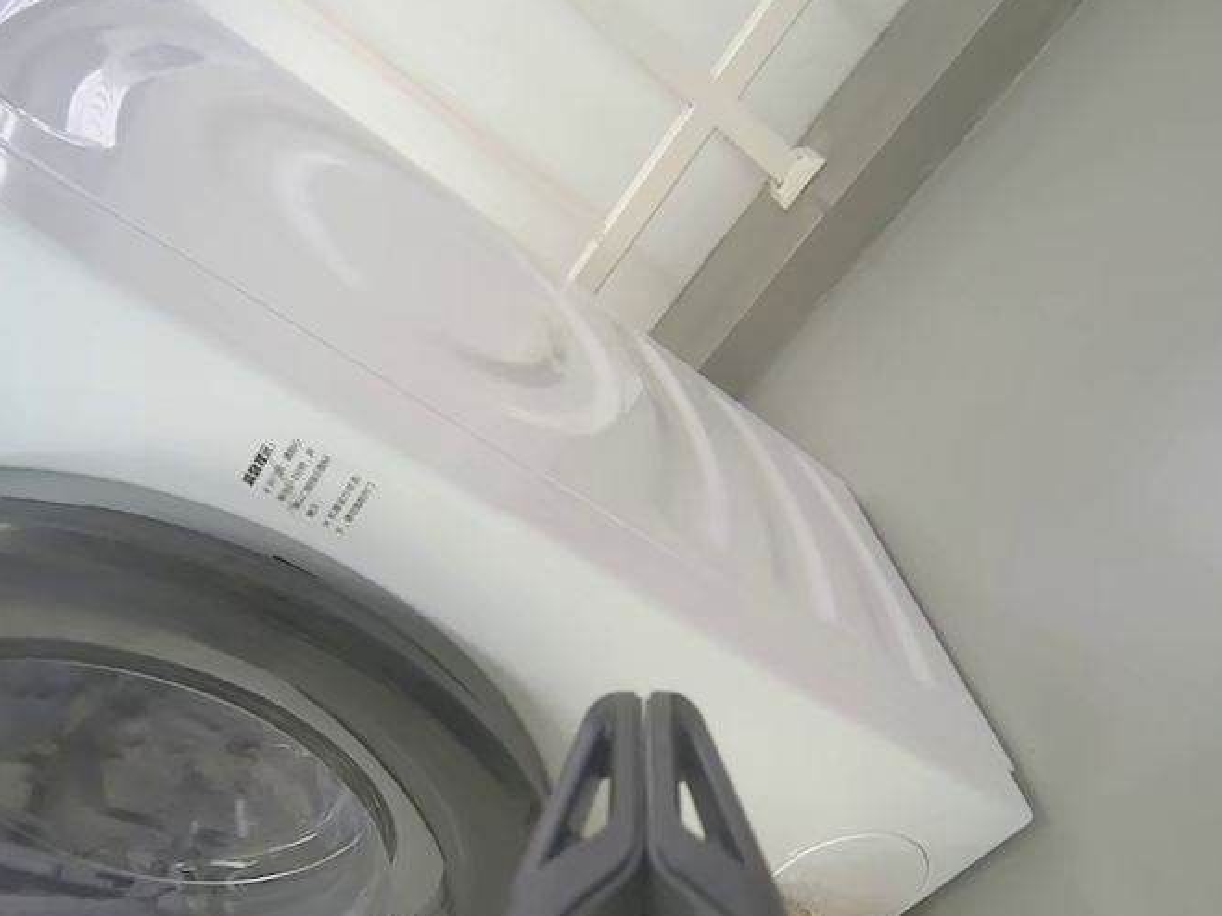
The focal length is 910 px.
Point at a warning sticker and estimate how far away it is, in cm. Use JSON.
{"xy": [293, 473], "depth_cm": 35.4}
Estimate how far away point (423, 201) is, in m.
0.596
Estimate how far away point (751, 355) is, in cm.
110.5
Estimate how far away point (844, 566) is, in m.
0.614
